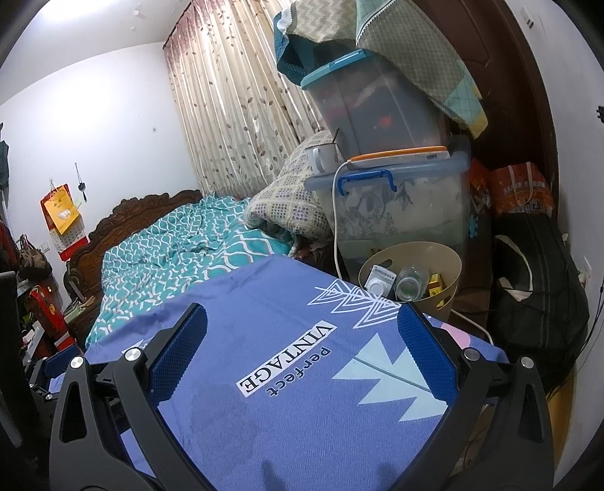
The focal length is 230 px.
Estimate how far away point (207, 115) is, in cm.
184.3
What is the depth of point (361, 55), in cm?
40.5
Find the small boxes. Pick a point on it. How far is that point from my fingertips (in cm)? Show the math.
Where the fingertips would meet: pixel (303, 306), depth ≈ 12.9 cm
Small boxes: pixel (381, 283), depth ≈ 37.7 cm
Forward = object depth − fingertip depth = 37.7 − 12.9 = 24.8 cm
Right of the fingertips ≈ 13.5 cm
Down from the fingertips ≈ 3.4 cm
Straight-line distance = √(forward² + right² + down²) = √(24.8² + 13.5² + 3.4²) = 28.4 cm
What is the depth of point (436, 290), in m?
0.368
